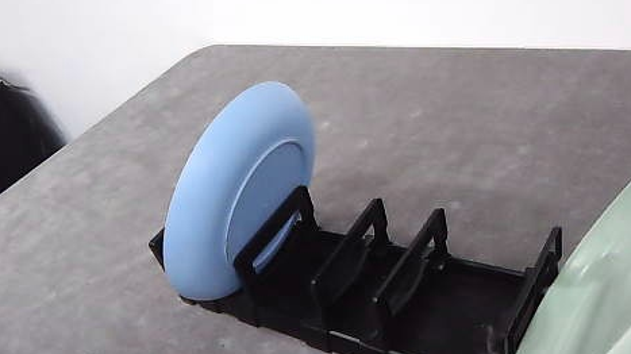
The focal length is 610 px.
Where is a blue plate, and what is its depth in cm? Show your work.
Pixel: (253, 156)
Edge pixels: (172, 284), (297, 96)
Span in pixels = √((297 − 172)² + (284 − 96)²) = 226 px
True span ≈ 18.2 cm
Depth = focal length × true span / span in pixels = 610 × 18.2 / 226 = 49.1 cm
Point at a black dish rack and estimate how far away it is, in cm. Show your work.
Pixel: (415, 311)
Edge pixels: (261, 228), (528, 319)
Span in pixels = √((528 − 261)² + (319 − 228)²) = 282 px
True span ≈ 22.5 cm
Depth = focal length × true span / span in pixels = 610 × 22.5 / 282 = 48.7 cm
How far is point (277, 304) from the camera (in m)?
0.54
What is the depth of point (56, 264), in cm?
72.1
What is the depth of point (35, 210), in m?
0.84
